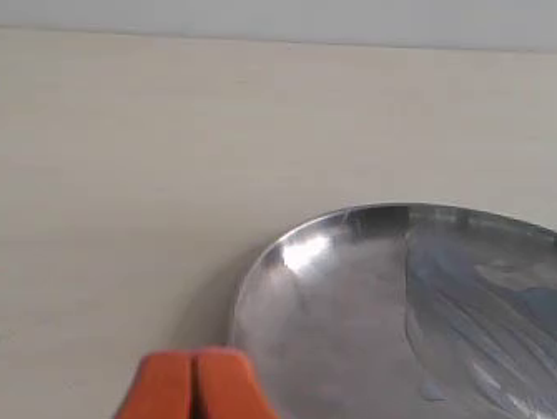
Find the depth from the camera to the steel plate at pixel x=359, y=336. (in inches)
Close to 15.6 inches.

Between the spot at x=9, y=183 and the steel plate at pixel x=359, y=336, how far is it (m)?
Somewhere around 0.214 metres.

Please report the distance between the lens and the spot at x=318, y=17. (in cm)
69.5 centimetres or so.

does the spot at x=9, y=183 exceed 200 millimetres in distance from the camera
Yep

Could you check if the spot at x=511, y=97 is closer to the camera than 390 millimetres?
Nope

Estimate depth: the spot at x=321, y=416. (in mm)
349 millimetres or so.

